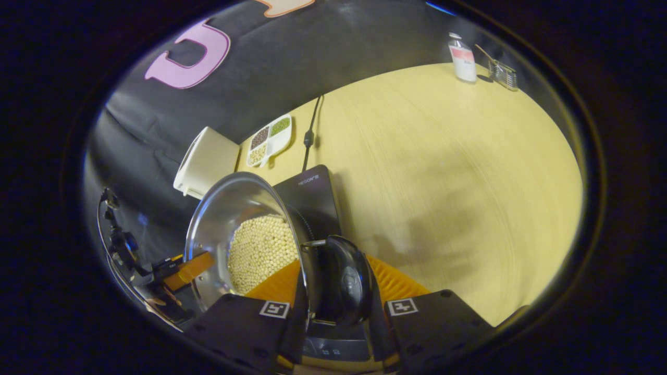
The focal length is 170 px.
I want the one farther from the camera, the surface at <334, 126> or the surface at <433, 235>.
surface at <334, 126>
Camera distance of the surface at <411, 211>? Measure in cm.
20.7
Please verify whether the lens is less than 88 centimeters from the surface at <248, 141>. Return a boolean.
true
